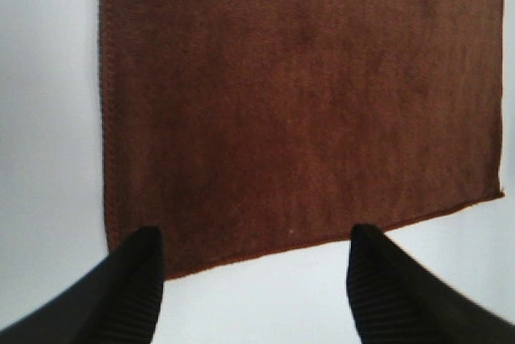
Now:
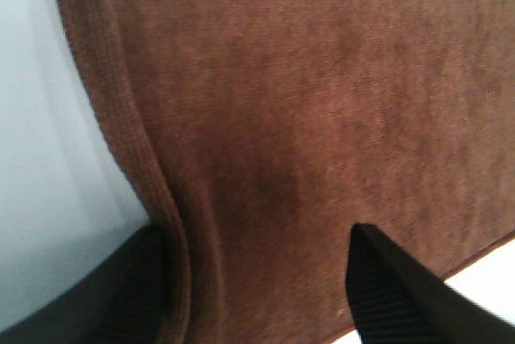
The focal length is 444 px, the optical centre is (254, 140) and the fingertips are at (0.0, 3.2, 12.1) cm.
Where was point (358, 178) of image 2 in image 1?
[310, 134]
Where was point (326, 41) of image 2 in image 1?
[291, 28]
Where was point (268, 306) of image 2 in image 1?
[238, 209]
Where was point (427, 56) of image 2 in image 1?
[367, 55]
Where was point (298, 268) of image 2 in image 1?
[262, 188]
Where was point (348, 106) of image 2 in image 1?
[305, 78]
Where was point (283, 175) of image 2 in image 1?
[255, 117]
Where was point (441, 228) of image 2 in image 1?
[374, 191]
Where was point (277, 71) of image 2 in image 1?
[254, 41]
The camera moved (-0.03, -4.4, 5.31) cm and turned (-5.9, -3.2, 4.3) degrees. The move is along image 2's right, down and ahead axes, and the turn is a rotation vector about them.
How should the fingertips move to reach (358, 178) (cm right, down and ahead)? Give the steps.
In image 1: (310, 134)
Lens distortion: small
Without the rotation = (310, 134) rotated by (5.9, 3.2, -4.3) degrees = (334, 83)
Parallax in y = 83 - 178 = -95 px
Pixels from centre = 83 - 140 = -57 px
Depth = (focal length · move down - pixels from centre · move ahead) / parallax = (444 · (-4.4) - (-57) · 5.31) / (-95) = (-1953.6 - (-302.67)) / (-95) = -1650.93 / (-95) = 17.4 cm
Right of the camera = (x - centre x) · depth / focal length = (358 - 254) · 17.4 / 444 = 4.1 cm
Down from the camera = (y - centre y) · depth / focal length = (178 - 140) · 17.4 / 444 = 1.5 cm
From the fingertips = (right, down, depth) - fingertips = (4.1, 1.5, 17.4) - (0.0, 3.2, 12.1) = (4.1, -1.7, 5.3) cm
Would the fingertips close on that exact spot? no
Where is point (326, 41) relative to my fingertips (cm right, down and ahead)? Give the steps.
In image 1: (291, 28)
Lens distortion: small
Without the rotation = (291, 28) rotated by (5.9, 3.2, -4.3) degrees = (307, -26)
Parallax in y = -26 - 41 = -67 px
Pixels from centre = -26 - 140 = -166 px
Depth = (focal length · move down - pixels from centre · move ahead) / parallax = (444 · (-4.4) - (-166) · 5.31) / (-67) = (-1953.6 - (-881.46)) / (-67) = -1072.14 / (-67) = 16.0 cm
Right of the camera = (x - centre x) · depth / focal length = (326 - 254) · 16.0 / 444 = 2.6 cm
Down from the camera = (y - centre y) · depth / focal length = (41 - 140) · 16.0 / 444 = -3.6 cm
From the fingertips = (right, down, depth) - fingertips = (2.6, -3.6, 16.0) - (0.0, 3.2, 12.1) = (2.6, -6.8, 3.9) cm
Would the fingertips close on that exact spot? no
